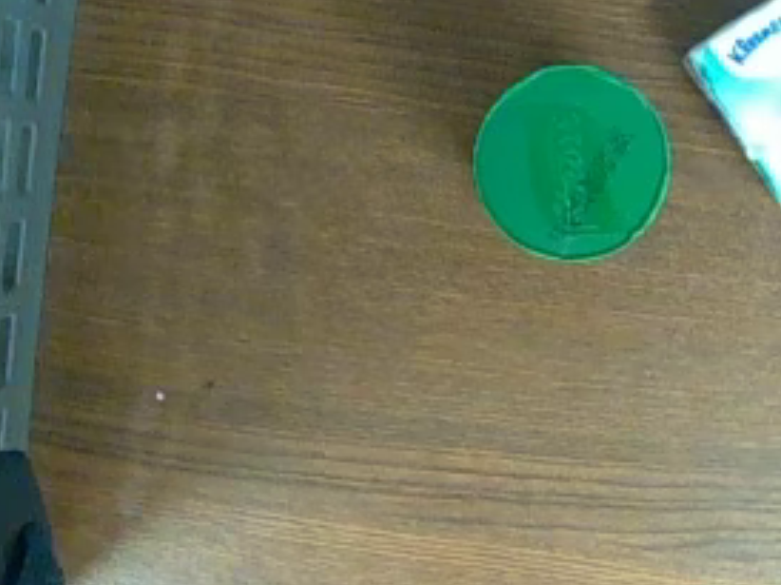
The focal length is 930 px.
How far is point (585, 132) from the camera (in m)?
0.310
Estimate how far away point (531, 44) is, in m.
0.395
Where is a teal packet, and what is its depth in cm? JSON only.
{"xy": [771, 69], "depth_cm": 36.0}
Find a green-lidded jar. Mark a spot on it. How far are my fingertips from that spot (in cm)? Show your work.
Where the fingertips would meet: pixel (501, 498), depth: about 9.5 cm
Green-lidded jar: pixel (574, 149), depth: about 31.0 cm
Forward = object depth - fingertip depth = 31.0 - 9.5 = 21.5 cm
Right of the fingertips: about 2.2 cm
Down from the fingertips: about -4.1 cm
Straight-line distance = sqrt(forward^2 + right^2 + down^2) = sqrt(21.5^2 + 2.2^2 + (-4.1)^2) = 22.0 cm
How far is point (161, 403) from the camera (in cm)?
39.7
